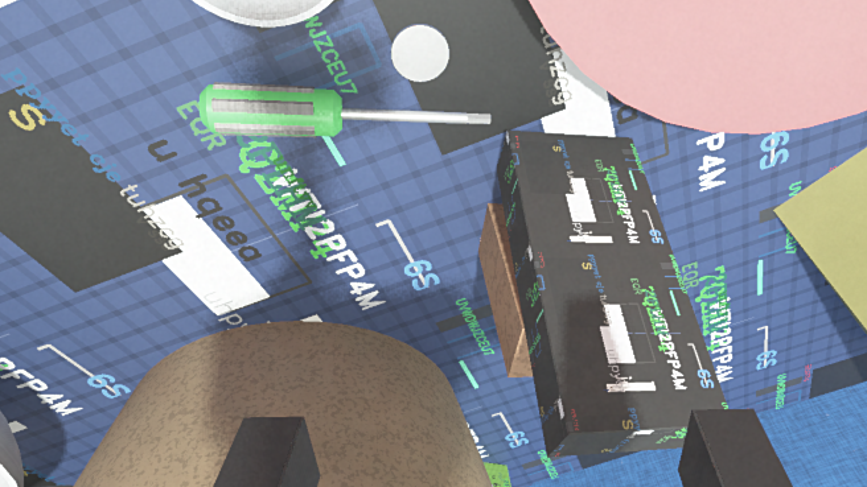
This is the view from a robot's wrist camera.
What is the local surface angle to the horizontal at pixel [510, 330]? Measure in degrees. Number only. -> 90
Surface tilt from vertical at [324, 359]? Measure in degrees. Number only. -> 12
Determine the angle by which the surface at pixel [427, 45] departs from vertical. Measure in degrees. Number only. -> 90
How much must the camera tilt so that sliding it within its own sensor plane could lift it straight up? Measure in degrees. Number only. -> 49
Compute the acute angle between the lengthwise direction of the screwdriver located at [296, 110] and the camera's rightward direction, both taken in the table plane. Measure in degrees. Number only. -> 4
